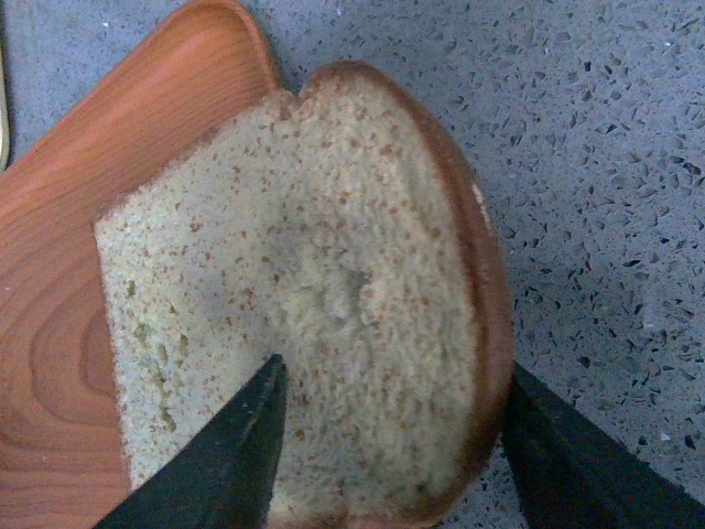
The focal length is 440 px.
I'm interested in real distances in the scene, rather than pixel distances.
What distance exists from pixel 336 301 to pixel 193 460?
4.4cm

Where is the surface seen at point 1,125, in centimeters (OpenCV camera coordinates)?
(-19.8, -8.2, 24.5)

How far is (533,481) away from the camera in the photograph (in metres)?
0.082

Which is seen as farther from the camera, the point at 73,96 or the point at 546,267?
the point at 73,96

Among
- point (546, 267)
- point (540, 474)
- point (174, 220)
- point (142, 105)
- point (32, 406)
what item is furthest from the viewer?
point (32, 406)

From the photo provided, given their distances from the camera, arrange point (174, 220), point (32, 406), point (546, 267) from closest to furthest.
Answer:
point (546, 267) < point (174, 220) < point (32, 406)

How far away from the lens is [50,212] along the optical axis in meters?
0.219

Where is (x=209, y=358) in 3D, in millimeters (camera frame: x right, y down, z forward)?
(-41, 25, 125)

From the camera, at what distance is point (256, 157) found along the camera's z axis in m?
0.116

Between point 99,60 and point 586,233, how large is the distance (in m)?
0.229

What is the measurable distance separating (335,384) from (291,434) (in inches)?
0.76

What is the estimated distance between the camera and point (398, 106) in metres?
0.091

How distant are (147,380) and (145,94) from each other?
0.402 ft

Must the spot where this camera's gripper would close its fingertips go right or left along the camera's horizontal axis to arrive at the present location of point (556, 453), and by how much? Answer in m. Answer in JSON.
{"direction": "right", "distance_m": 0.027}

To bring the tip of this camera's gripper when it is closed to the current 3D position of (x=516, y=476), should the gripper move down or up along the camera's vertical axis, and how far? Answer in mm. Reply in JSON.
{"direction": "down", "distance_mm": 20}

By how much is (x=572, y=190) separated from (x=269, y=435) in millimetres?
92

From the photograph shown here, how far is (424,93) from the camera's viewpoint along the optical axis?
129 mm

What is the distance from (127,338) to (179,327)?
0.032 meters

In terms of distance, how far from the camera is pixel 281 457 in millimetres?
106

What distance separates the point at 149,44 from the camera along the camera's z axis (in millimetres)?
176

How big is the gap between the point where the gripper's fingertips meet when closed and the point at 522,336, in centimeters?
3.8

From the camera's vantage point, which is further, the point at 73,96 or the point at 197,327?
the point at 73,96

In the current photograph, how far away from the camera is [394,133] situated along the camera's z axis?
0.090 meters

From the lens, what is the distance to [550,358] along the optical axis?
109 mm

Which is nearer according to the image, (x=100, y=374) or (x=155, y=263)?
(x=155, y=263)

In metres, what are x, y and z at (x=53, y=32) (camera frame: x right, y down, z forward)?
(-0.162, -0.128, 0.235)

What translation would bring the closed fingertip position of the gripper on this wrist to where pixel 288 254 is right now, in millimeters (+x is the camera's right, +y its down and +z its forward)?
(-24, -26, 7)
